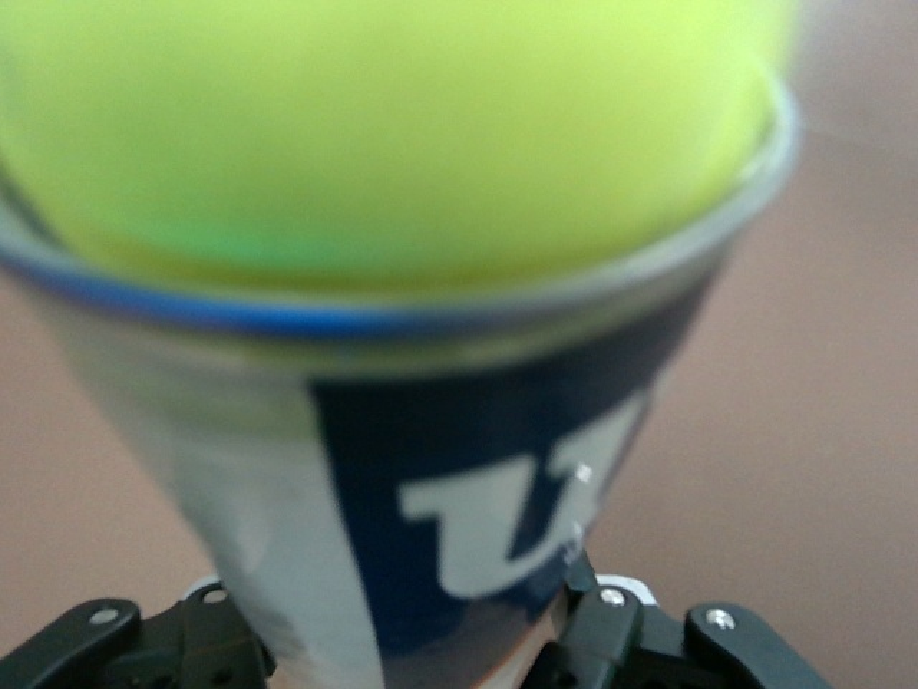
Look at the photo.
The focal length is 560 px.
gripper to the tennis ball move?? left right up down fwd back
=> left 4.2 cm, up 11.9 cm and back 0.4 cm
